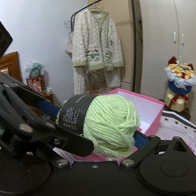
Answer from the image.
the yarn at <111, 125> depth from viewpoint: 10.3 cm
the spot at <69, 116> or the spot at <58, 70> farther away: the spot at <58, 70>
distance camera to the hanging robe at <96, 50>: 98.9 cm
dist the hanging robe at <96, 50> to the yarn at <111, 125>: 100.6 cm
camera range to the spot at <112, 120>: 10.6 cm
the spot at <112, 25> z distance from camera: 101.0 cm
